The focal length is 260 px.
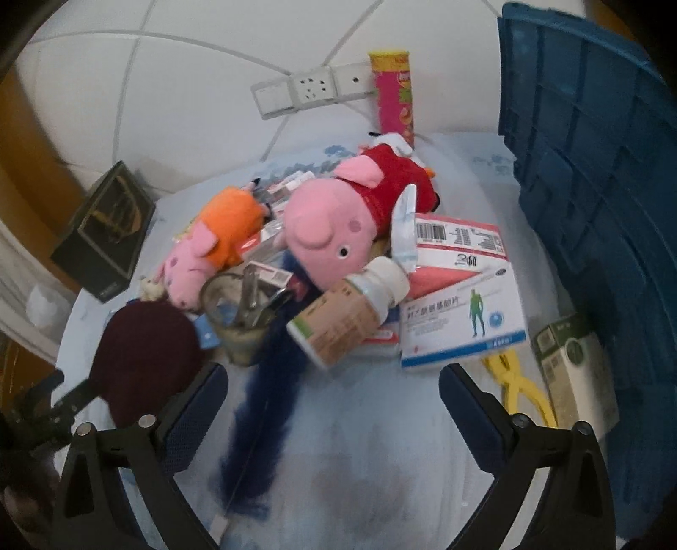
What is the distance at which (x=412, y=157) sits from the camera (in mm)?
349

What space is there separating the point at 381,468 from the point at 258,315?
0.616ft

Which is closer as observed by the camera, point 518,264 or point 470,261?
point 470,261

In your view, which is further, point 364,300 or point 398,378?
point 398,378

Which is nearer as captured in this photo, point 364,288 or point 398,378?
point 364,288

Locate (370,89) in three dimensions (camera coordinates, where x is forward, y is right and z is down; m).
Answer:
(0.413, 0.077, -0.405)

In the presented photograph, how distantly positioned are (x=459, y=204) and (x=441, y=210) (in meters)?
0.033

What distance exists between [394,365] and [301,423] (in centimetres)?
10.8

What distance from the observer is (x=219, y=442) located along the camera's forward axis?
0.232 metres

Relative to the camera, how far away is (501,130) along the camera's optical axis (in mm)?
245

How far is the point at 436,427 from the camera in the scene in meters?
0.203

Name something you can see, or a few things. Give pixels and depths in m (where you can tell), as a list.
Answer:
- dark blue feather (271, 381): 0.260 m
- black box (106, 237)
- blue crate (593, 169)
- pink snack can (394, 93): 0.335 m
- green carton (576, 372)
- white cap (390, 279): 0.210 m

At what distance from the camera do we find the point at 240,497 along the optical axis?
19.5cm

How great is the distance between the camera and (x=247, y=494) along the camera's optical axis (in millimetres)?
197

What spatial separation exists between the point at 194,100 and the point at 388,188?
1.613 ft

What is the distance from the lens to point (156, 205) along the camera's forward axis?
1.837 ft

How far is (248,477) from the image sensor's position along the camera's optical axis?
207mm

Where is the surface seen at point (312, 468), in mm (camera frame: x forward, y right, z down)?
(206, -20, 170)
